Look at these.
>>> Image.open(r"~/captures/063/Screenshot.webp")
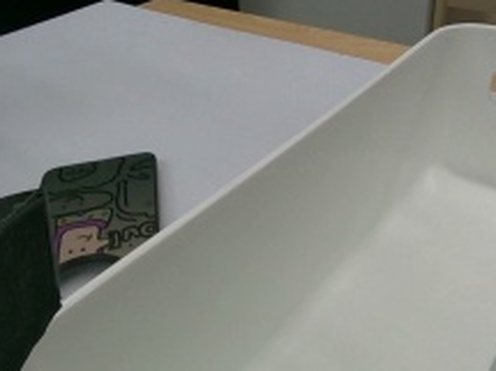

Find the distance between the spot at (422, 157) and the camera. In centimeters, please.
Close to 30cm.

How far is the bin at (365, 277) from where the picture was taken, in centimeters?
25cm from the camera.

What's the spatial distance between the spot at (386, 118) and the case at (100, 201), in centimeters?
Just about 18cm.

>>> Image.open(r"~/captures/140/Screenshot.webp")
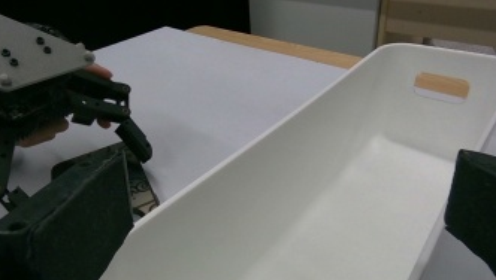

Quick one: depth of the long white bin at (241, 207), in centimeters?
It's 18cm away.

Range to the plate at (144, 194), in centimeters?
Approximately 27cm.

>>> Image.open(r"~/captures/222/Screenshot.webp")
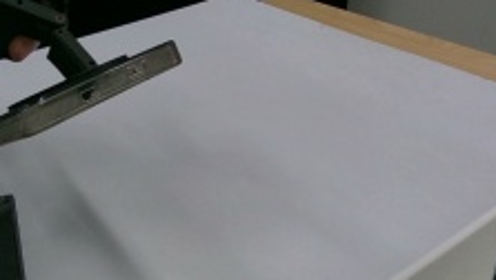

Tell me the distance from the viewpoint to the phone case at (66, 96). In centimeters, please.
About 17cm from the camera.

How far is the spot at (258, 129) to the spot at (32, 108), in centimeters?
Roughly 26cm.

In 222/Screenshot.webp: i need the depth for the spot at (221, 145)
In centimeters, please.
Its depth is about 39cm.

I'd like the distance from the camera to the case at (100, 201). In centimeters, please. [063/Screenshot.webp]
Estimated at 31cm.

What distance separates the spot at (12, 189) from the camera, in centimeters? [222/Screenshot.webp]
The depth is 35cm.

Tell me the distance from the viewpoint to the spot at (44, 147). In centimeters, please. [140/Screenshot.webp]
About 36cm from the camera.

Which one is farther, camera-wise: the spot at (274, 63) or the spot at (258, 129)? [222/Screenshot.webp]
My answer is the spot at (274, 63).

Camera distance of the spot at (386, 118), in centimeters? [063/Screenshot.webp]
Roughly 24cm from the viewpoint.

